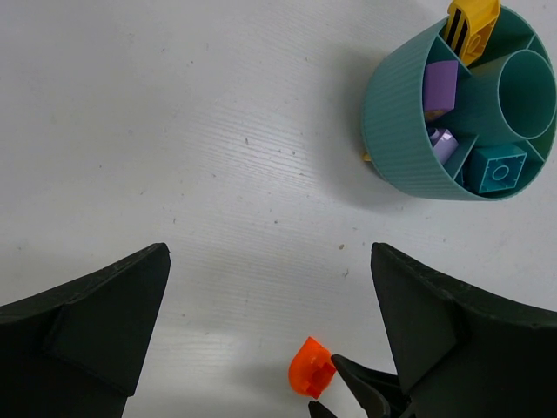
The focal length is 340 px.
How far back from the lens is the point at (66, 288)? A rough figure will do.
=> approx. 9 cm
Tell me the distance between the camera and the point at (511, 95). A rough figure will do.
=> approx. 27 cm
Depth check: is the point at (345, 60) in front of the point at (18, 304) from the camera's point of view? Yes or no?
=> no
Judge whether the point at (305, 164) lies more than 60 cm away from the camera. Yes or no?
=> no
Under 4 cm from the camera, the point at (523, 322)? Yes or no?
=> no
